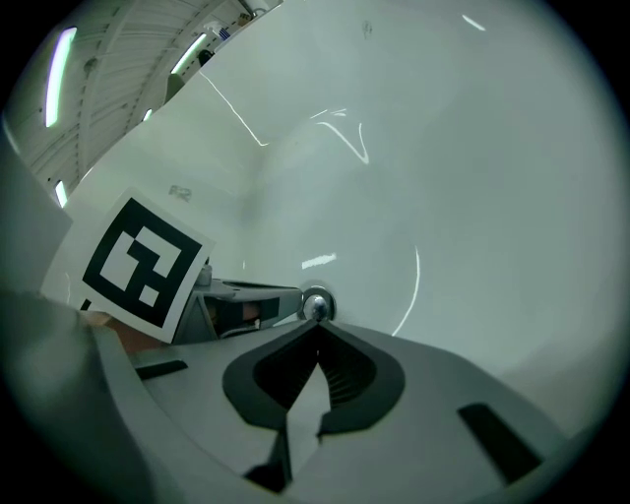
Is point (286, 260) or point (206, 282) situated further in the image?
point (286, 260)

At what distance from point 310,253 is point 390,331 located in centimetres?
16.5

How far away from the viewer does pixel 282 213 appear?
1.091ft

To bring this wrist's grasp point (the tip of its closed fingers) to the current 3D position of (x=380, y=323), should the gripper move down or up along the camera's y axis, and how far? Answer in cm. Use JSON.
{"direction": "down", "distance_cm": 3.7}

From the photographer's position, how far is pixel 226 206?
1.233 ft

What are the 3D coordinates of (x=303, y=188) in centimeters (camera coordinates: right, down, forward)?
(-2.9, -13.8, 32.5)

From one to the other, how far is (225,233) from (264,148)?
45.1 centimetres

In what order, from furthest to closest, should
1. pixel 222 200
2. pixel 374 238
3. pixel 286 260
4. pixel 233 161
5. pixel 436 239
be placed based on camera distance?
pixel 233 161 > pixel 222 200 > pixel 286 260 > pixel 374 238 > pixel 436 239

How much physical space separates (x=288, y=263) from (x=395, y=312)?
189 millimetres

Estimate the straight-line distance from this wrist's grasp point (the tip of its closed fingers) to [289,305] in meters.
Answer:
0.046

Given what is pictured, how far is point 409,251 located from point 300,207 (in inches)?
8.84

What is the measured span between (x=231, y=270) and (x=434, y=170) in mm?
433

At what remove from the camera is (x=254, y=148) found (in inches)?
20.98

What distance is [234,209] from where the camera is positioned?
0.388 metres

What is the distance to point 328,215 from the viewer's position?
25.9cm

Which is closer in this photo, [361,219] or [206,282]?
[206,282]

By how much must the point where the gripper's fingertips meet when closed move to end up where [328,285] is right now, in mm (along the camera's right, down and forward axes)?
(25, 2, 107)

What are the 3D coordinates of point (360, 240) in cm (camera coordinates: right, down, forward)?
(6.4, -1.2, 21.0)

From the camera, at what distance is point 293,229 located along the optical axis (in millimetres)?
293

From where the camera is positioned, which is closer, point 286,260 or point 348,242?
point 348,242

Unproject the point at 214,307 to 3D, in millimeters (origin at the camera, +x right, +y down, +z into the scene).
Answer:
(-69, 40, 85)

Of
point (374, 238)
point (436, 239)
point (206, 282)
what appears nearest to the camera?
point (206, 282)

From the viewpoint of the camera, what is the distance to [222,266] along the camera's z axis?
31.0 centimetres

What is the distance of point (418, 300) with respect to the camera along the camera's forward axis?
14.3cm

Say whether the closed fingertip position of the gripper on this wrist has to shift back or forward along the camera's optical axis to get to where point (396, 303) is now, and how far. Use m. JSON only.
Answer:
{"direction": "forward", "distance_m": 0.051}

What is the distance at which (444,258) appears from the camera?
0.138 metres

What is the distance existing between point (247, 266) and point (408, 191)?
0.348 metres
